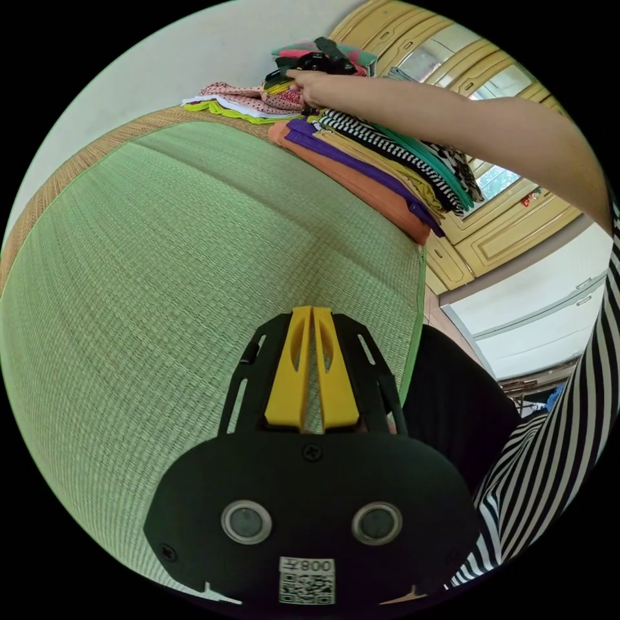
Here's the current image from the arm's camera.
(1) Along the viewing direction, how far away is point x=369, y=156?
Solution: It's about 8.7 inches away.
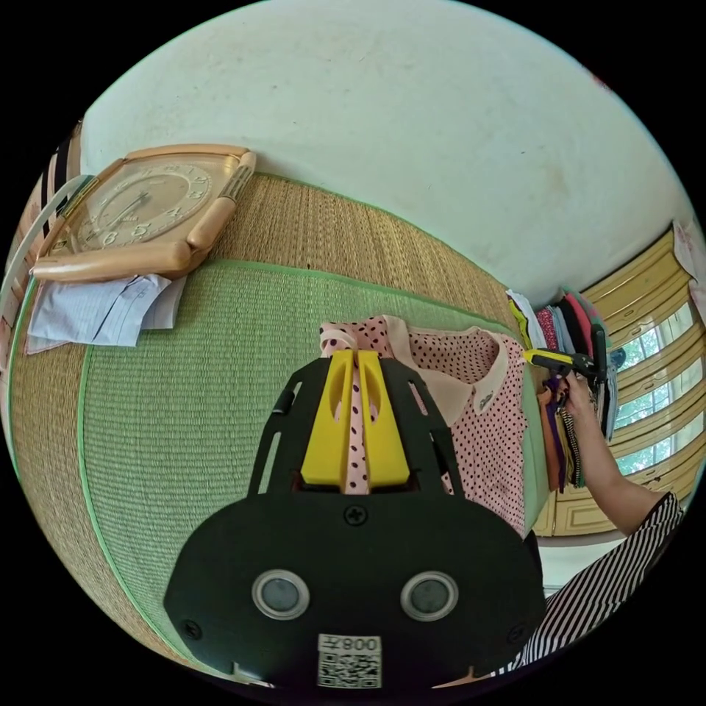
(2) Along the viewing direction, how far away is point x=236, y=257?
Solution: It's about 9.7 inches away.
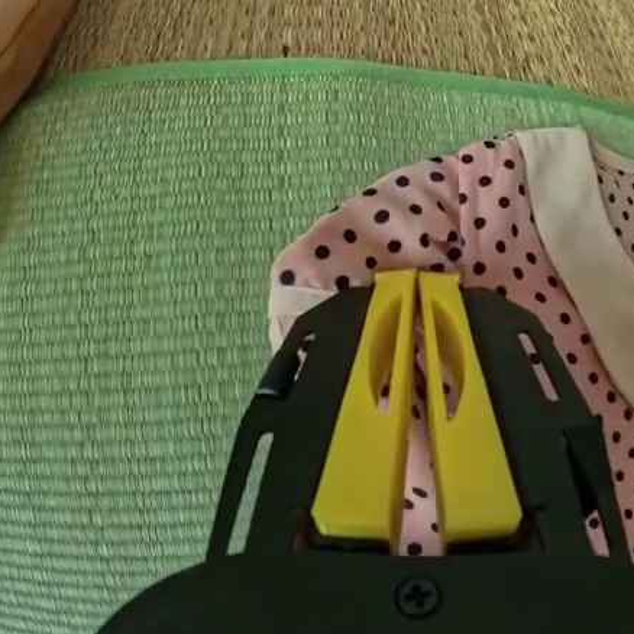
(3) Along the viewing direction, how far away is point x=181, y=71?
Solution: It's about 7.9 inches away.
